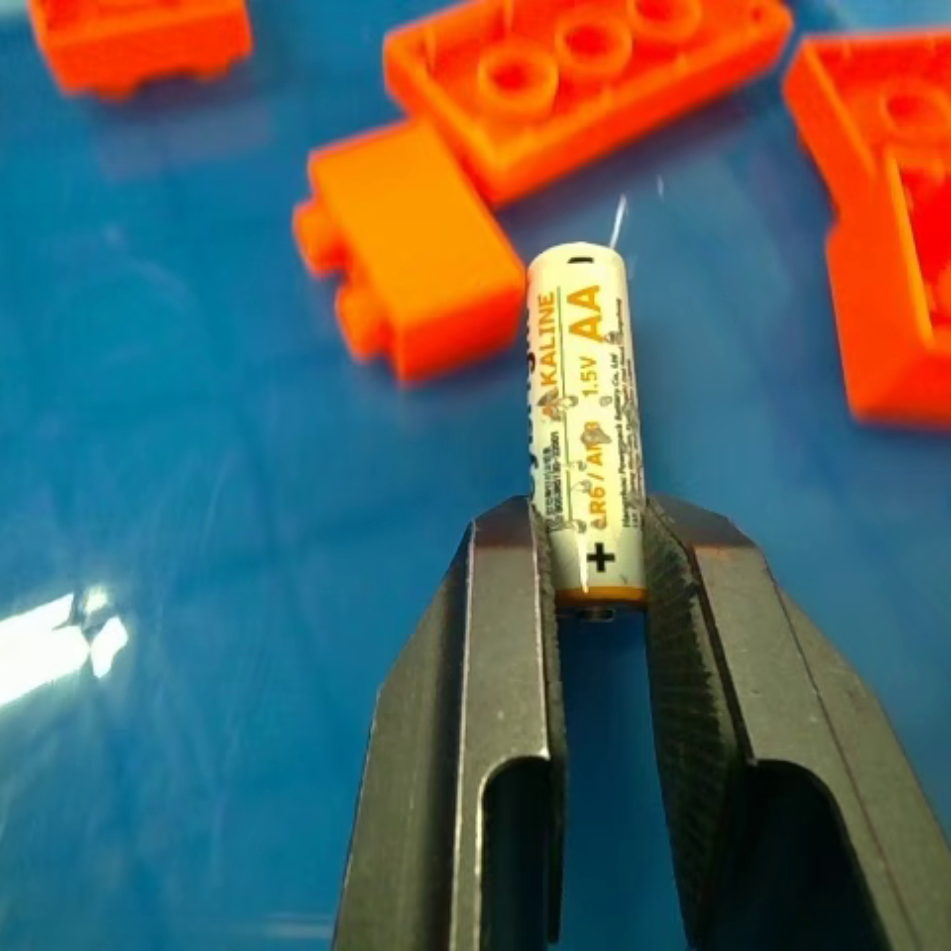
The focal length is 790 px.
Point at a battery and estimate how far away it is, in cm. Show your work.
Pixel: (587, 415)
Endpoints: (531, 427), (638, 419)
Span in the image = √((638 - 531)² + (427 - 419)²) = 107 px
Physical span ≈ 1.4 cm
Depth = focal length × physical span / span in the image = 790 × 1.4 / 107 = 10.3 cm
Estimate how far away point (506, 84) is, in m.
0.13
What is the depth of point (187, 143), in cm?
14.0
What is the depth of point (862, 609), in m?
0.11
